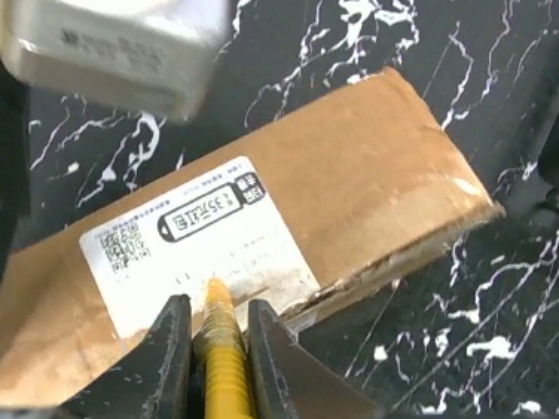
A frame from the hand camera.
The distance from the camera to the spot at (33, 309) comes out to 21 centimeters.
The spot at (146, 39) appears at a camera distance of 11 centimeters.
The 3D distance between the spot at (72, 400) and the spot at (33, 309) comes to 15 centimeters.
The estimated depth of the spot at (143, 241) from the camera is 22 centimeters.
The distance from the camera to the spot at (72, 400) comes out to 8 centimeters.
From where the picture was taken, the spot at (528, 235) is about 30 centimeters away.
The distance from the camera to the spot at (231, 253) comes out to 22 centimeters.
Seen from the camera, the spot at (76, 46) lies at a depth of 11 centimeters.
